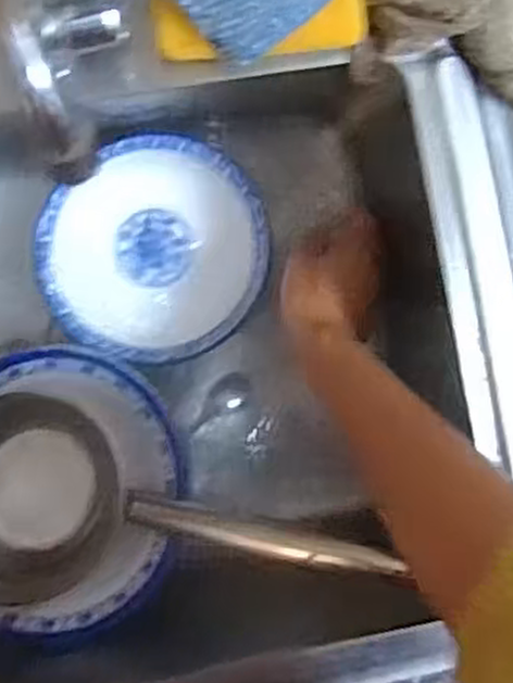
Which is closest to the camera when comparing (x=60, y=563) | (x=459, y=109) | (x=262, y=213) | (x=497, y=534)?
(x=497, y=534)

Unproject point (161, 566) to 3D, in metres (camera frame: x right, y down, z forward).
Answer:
(-0.058, 0.134, 0.554)

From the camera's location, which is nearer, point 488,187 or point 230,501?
point 488,187

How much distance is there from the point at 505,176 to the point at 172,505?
0.280 meters

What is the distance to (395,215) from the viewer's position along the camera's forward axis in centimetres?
61.0

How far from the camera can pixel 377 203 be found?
61.2cm

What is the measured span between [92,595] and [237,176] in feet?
0.932

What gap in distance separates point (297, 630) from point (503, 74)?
0.365m

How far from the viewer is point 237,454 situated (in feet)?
2.118

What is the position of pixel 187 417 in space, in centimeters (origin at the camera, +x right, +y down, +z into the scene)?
(-5.1, 5.3, 64.8)

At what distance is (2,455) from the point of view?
0.585 metres

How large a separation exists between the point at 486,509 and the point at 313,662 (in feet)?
0.516

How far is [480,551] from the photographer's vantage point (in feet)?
1.315

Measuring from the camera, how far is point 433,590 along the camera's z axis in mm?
416

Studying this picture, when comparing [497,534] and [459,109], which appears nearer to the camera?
[497,534]

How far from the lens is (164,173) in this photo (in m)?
0.626

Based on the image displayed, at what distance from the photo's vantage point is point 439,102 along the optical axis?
18.01 inches

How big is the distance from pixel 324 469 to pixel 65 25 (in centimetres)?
37.1

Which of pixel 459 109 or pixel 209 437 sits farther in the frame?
pixel 209 437

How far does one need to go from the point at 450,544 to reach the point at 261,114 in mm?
347

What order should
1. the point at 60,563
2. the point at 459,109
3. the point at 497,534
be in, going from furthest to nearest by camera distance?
the point at 60,563
the point at 459,109
the point at 497,534

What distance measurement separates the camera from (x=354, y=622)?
557 mm

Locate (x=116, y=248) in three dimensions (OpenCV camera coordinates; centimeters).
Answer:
(-10.4, -7.1, 62.7)
